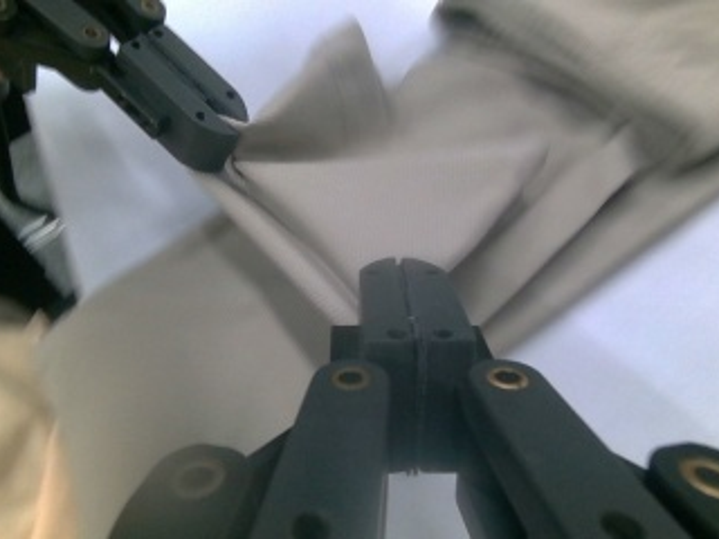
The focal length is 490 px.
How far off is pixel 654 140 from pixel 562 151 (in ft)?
0.087

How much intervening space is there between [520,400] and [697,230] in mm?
125

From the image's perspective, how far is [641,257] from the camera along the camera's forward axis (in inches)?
5.68

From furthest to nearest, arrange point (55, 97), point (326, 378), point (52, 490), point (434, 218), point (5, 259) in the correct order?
point (5, 259) > point (55, 97) > point (52, 490) > point (434, 218) > point (326, 378)

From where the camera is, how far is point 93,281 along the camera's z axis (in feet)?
0.647

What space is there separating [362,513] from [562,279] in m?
0.104

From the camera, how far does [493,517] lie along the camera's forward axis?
0.210 ft

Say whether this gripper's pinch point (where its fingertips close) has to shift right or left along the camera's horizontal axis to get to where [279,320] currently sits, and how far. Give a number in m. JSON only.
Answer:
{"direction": "left", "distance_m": 0.032}

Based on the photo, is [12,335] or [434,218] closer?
[434,218]

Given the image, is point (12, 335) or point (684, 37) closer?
point (684, 37)

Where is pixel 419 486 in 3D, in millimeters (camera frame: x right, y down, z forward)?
(16, 58, 131)

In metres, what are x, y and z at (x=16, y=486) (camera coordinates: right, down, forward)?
(-0.154, 0.098, 0.216)

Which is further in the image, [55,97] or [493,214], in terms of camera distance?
[55,97]

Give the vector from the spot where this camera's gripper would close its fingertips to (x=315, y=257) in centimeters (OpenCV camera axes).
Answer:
(-1.9, -1.0, 1.9)

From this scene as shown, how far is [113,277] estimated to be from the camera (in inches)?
7.66

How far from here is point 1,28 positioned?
0.131 m

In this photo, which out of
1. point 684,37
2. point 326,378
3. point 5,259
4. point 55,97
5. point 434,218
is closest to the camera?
point 326,378

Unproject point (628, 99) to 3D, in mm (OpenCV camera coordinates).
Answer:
(87, -55, 157)

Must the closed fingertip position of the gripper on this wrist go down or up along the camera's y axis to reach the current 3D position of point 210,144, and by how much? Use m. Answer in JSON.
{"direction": "up", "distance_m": 0.043}

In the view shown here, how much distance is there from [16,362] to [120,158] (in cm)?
14.5

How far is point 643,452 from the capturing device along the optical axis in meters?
0.126

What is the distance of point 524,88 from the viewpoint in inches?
6.96

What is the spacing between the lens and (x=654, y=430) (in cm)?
12.8

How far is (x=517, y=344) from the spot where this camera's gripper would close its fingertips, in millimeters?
39

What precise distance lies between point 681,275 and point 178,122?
0.158 meters

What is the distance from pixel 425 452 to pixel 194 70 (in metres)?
0.134

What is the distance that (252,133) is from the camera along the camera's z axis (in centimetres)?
14.6
